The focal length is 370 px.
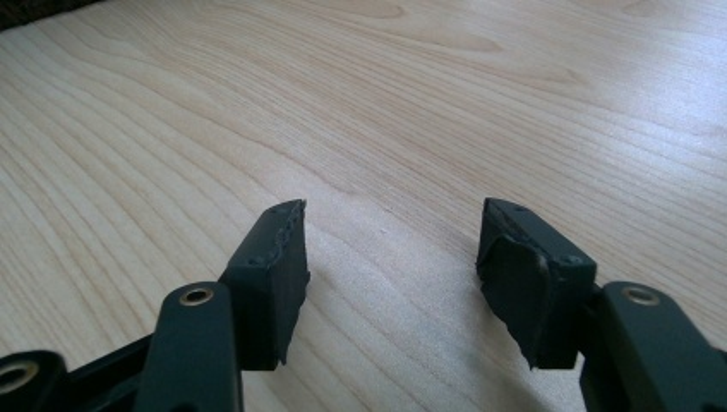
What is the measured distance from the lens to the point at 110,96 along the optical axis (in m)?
0.167

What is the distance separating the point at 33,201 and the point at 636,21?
0.259 m

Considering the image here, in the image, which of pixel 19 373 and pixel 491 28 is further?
pixel 491 28

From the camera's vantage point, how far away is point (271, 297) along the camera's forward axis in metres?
0.066

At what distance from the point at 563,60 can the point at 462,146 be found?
0.064 meters

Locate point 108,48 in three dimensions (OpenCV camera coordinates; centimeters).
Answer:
(-12.9, -8.0, 18.8)

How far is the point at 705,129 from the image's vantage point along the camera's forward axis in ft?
0.425

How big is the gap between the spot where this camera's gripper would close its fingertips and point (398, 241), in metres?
0.008

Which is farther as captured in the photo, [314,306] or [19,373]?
[314,306]

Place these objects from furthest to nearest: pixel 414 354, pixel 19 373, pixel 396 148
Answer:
pixel 396 148, pixel 414 354, pixel 19 373

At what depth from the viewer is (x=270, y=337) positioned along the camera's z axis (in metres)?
0.068

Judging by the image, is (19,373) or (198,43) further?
(198,43)

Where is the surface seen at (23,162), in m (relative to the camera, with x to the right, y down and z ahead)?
(-0.139, -0.018, 0.151)

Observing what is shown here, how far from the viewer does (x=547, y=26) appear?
0.167 meters

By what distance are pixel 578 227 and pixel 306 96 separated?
0.113 meters

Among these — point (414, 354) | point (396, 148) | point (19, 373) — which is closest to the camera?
point (19, 373)

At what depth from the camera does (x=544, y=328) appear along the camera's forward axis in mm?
68

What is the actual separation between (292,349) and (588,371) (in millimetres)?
71

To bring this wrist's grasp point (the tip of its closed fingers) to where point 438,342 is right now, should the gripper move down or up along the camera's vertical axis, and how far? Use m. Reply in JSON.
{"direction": "down", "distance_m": 0.031}

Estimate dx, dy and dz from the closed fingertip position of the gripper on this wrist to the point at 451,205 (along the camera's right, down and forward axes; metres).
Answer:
(0.020, -0.007, 0.011)

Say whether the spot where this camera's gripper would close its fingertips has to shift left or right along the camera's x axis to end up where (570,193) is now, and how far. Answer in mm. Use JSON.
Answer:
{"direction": "right", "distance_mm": 59}

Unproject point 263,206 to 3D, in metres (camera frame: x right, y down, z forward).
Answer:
(-0.034, 0.000, 0.129)

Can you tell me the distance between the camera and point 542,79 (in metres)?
0.149

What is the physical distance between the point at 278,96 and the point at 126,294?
0.093 meters

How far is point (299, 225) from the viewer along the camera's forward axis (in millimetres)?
86

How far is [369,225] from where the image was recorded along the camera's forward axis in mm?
122

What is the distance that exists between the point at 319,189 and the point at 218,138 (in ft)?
0.165
